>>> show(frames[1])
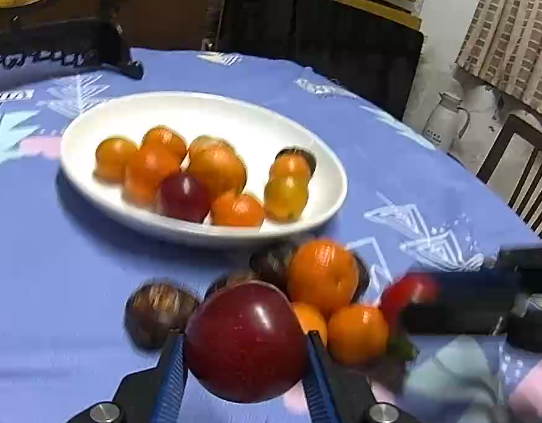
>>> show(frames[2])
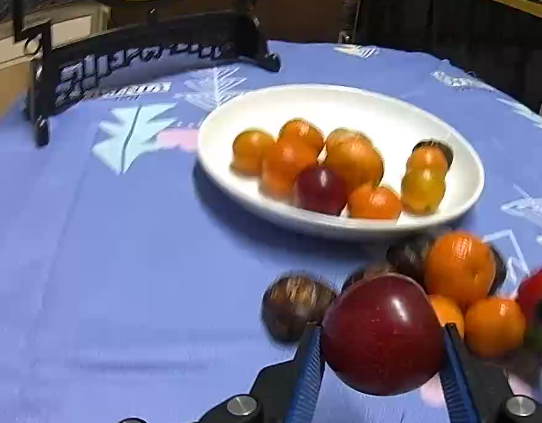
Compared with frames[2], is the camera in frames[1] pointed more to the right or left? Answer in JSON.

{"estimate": "right"}

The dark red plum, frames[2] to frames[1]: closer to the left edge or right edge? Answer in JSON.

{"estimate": "left edge"}

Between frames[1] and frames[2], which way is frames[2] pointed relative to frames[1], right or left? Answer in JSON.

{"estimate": "left"}

